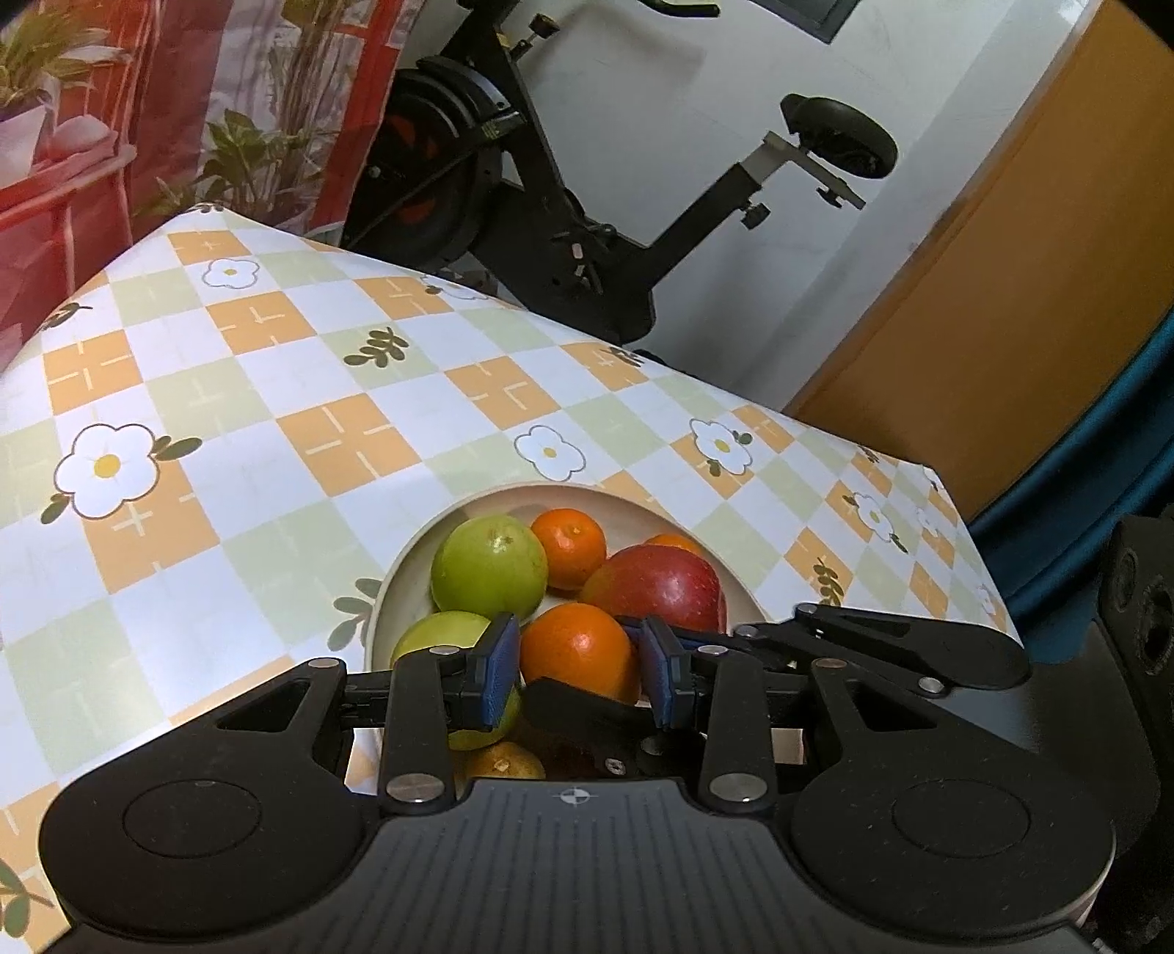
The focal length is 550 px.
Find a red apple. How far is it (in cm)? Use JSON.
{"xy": [670, 584], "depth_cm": 18.9}
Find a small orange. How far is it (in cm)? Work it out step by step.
Position in the image: (572, 643)
Opposite edges: (575, 685), (592, 606)
Apparent size = √((592 − 575)² + (685 − 606)²) = 81 px
True size ≈ 2.4 cm
Depth = focal length × true size ÷ apparent size = 550 × 2.4 ÷ 81 = 16.3 cm
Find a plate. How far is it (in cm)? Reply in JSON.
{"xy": [405, 601], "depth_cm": 19.4}
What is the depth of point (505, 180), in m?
0.935
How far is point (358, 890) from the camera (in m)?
0.042
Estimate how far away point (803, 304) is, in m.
1.112
